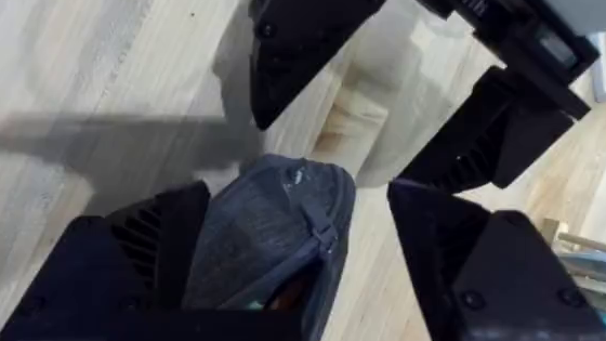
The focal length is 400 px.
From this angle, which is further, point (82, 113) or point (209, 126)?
point (209, 126)

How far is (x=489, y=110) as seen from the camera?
216 millimetres

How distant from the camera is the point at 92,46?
22.8 centimetres

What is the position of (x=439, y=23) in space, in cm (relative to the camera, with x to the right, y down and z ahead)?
(11.1, -11.9, 32.1)

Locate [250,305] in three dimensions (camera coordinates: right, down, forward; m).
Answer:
(-0.025, 0.065, 0.191)

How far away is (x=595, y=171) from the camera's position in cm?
41.9

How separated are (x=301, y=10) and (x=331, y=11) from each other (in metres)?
0.013

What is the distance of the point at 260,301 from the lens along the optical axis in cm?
19.1

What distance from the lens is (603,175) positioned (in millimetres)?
424

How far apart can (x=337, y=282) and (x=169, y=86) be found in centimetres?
15.7

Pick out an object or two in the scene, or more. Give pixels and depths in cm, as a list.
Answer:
- grey-blue bag [271,225]: 21.0 cm
- pens [271,297]: 19.2 cm

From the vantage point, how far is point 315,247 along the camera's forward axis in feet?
0.649

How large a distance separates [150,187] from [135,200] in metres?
0.012

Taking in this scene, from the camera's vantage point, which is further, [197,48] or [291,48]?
[197,48]

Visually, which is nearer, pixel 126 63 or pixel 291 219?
pixel 291 219

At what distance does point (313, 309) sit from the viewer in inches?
7.68

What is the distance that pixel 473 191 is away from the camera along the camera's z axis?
1.168 ft

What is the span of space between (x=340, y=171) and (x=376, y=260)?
4.47 inches
